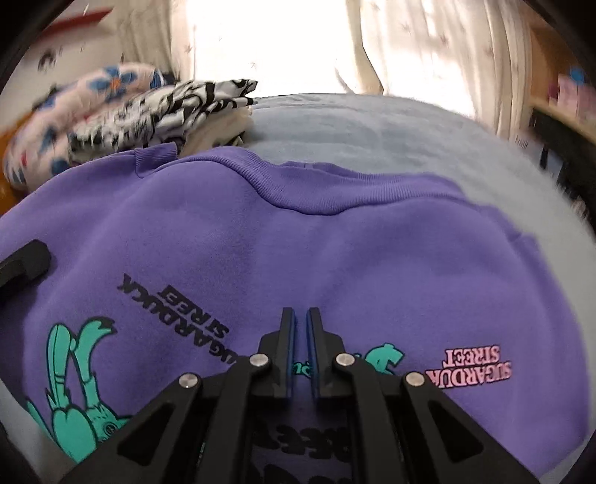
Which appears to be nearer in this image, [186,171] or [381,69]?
[186,171]

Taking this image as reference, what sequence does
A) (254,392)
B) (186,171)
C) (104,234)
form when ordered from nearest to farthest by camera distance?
(254,392)
(104,234)
(186,171)

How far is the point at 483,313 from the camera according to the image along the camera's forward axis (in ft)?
0.329

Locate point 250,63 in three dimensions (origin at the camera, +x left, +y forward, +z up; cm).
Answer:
(24.2, 81.0, 95.6)

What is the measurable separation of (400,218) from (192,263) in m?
0.144

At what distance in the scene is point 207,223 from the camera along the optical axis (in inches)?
5.48

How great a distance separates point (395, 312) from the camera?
11.7cm

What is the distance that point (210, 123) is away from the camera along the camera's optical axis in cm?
28.1

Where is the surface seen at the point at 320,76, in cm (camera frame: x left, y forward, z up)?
(-10.3, 83.2, 85.0)

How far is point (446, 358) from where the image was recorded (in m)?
0.092

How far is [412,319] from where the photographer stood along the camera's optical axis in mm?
111

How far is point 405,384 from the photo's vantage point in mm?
62

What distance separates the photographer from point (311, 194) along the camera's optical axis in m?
0.182

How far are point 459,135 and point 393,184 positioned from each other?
47.7 centimetres

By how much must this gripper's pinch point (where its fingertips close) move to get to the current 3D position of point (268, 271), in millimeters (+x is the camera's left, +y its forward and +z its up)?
(20, 9, 27)

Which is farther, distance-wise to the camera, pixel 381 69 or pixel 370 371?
pixel 381 69

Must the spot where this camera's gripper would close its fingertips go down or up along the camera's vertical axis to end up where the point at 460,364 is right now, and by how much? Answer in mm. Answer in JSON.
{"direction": "down", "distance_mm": 19}

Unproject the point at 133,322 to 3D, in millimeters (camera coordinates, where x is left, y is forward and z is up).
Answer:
(90, 96, -36)

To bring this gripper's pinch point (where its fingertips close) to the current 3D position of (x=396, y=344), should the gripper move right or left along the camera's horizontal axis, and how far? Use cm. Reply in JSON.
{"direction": "right", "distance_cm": 4.9}

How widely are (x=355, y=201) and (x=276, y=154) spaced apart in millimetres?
220

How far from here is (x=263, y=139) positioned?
0.400 m

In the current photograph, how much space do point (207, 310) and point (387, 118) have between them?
1.935 feet

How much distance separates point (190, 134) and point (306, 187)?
0.642ft

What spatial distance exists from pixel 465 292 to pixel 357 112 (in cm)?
56.8

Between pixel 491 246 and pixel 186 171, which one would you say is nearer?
pixel 491 246

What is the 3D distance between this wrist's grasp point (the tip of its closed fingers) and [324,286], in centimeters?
2.3

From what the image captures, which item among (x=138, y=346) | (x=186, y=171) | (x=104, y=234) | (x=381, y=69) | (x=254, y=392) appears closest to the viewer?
(x=254, y=392)
